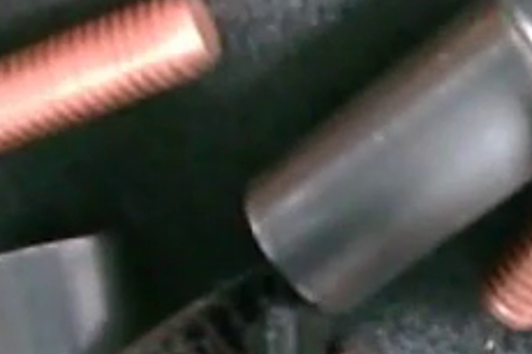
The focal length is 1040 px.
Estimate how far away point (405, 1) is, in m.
0.117
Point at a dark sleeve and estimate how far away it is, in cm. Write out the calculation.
Position in the image: (424, 149)
Opposite edges: (367, 89), (464, 227)
Size in pixels = √((464 - 367)² + (227 - 89)²) = 169 px
True size ≈ 1.9 cm
Depth = focal length × true size / size in pixels = 1040 × 1.9 / 169 = 11.7 cm
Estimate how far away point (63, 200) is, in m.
0.129
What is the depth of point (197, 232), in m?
0.130
